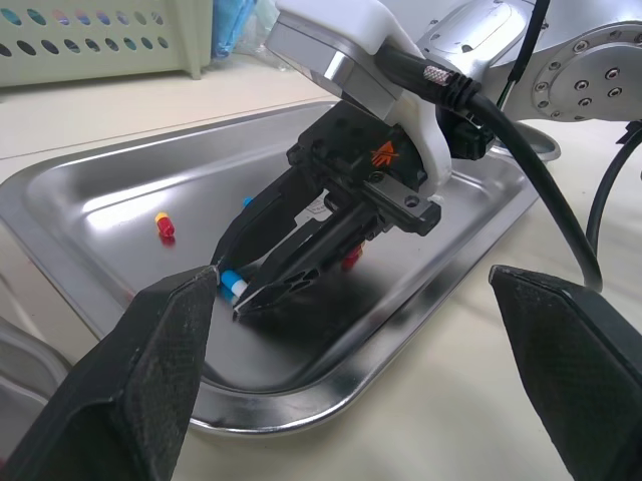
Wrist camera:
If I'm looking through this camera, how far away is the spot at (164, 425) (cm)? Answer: In camera coordinates, the spot at (164, 425) has a depth of 6.7 centimeters.
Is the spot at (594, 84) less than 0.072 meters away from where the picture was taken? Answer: No
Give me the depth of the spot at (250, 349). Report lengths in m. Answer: Looking through the camera, the spot at (250, 349) is about 0.157 meters away.
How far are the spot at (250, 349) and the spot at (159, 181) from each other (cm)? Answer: The straight-line distance between the spot at (250, 349) and the spot at (159, 181) is 15.2 centimeters.
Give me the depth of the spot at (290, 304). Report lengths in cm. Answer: Seen from the camera, the spot at (290, 304) lies at a depth of 18.1 centimeters.
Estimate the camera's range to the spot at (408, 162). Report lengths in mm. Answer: The spot at (408, 162) lies at roughly 167 millimeters from the camera.
